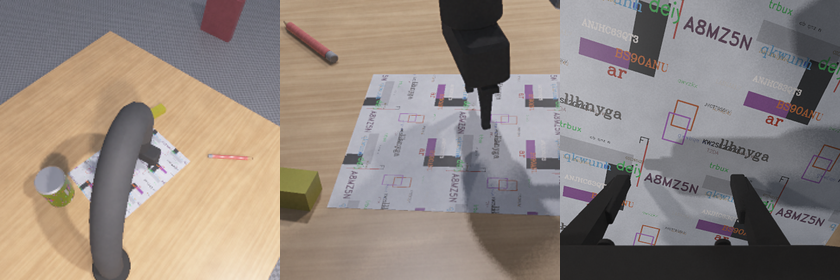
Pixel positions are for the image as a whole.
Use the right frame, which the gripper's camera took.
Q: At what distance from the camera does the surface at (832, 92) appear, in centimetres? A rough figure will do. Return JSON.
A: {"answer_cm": 13}
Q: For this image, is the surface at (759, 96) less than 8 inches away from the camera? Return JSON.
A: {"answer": true}
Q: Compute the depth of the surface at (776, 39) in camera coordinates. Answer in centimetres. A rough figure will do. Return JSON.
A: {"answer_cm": 12}
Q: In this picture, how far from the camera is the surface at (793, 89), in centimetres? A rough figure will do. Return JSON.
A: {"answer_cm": 13}
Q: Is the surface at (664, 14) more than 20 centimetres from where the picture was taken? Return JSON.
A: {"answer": false}
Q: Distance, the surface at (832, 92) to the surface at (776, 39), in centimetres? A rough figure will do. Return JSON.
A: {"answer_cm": 4}
